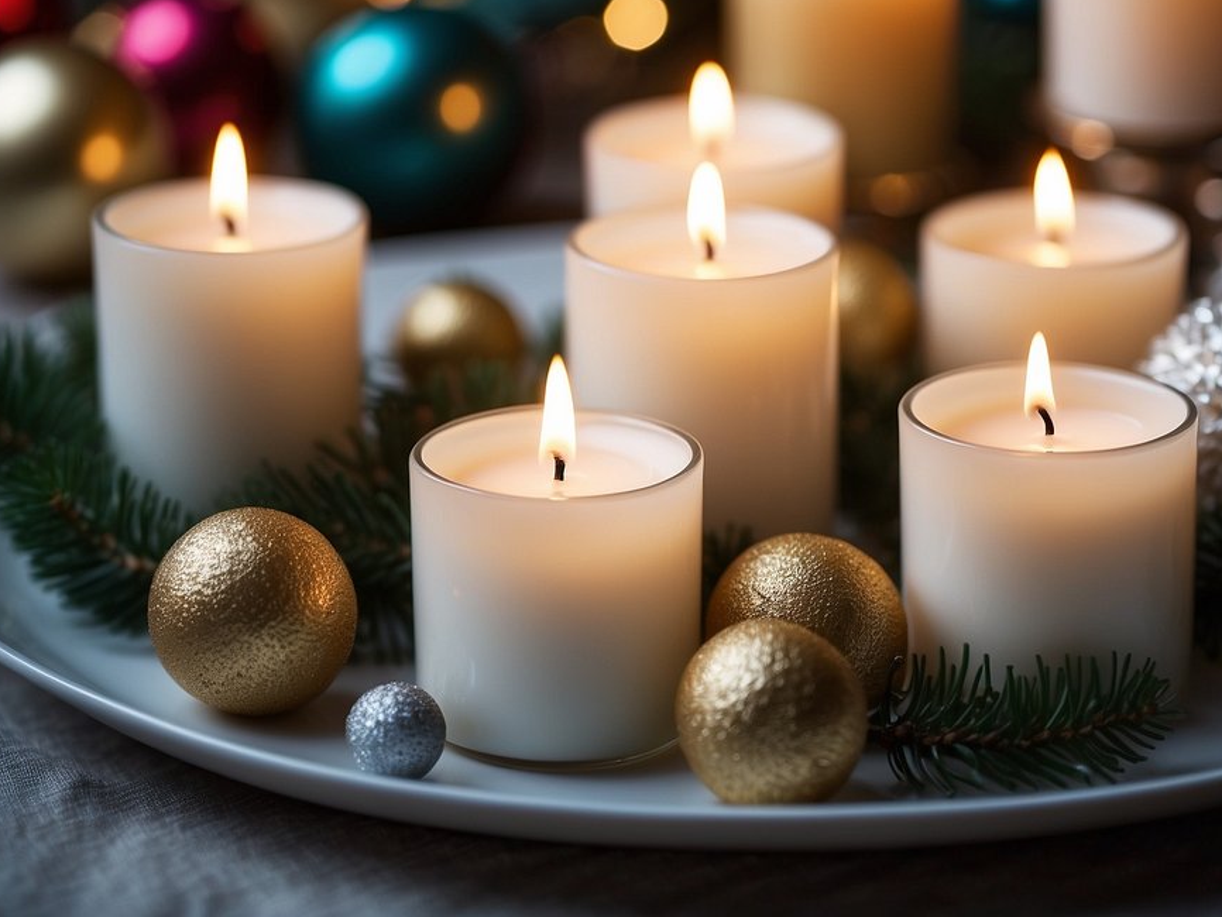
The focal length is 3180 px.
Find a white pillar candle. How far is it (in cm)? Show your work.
Location: (555, 581)
Edges: (552, 401), (555, 761)
Apparent size = √((555 − 552)² + (761 − 401)²) = 360 px
Physical size ≈ 7.8 cm
Distance = focal length × physical size / apparent size = 3180 × 7.8 / 360 = 68.9 cm
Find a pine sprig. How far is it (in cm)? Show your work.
Location: (1020, 723)
Edges: (869, 732), (1174, 713)
Apparent size = √((1174 − 869)² + (732 − 713)²) = 306 px
Physical size ≈ 6.6 cm
Distance = focal length × physical size / apparent size = 3180 × 6.6 / 306 = 68.6 cm
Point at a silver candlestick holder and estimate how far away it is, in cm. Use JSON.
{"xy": [1197, 179], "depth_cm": 102.4}
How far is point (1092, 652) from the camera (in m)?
0.702
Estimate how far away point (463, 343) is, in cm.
84.1
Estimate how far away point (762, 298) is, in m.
0.751
